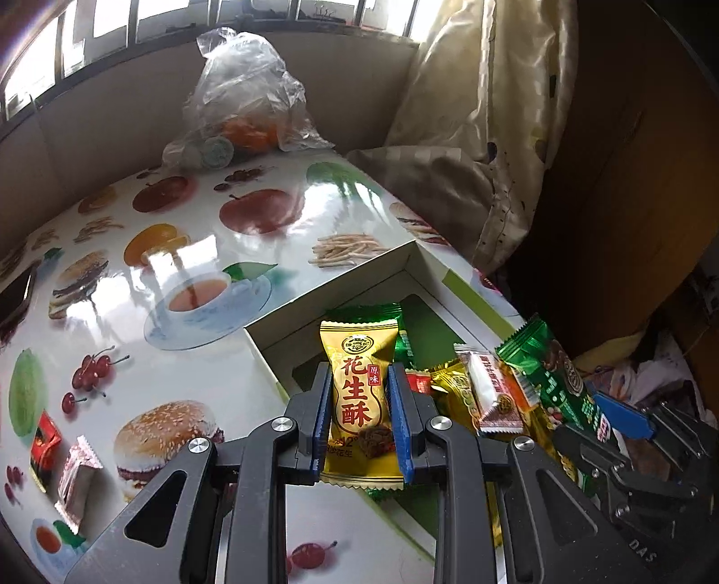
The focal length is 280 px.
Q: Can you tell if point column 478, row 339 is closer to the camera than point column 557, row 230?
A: yes
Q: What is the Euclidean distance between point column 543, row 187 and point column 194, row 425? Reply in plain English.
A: The distance separating point column 543, row 187 and point column 194, row 425 is roughly 75.8 centimeters.
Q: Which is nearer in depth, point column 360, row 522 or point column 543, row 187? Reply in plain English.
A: Out of point column 360, row 522 and point column 543, row 187, closest to the camera is point column 360, row 522.
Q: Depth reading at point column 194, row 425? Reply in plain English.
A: Seen from the camera, point column 194, row 425 lies at a depth of 13.8 centimeters.
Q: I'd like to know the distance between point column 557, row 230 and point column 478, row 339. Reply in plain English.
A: The distance separating point column 557, row 230 and point column 478, row 339 is roughly 66.7 centimeters.
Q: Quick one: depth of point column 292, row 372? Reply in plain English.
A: The camera sees point column 292, row 372 at a depth of 17.0 centimeters.
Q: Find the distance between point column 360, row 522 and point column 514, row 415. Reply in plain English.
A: A straight line from point column 360, row 522 to point column 514, row 415 would be 11.4 centimeters long.
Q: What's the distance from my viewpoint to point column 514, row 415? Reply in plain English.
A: In camera coordinates, point column 514, row 415 has a depth of 14.3 centimeters.
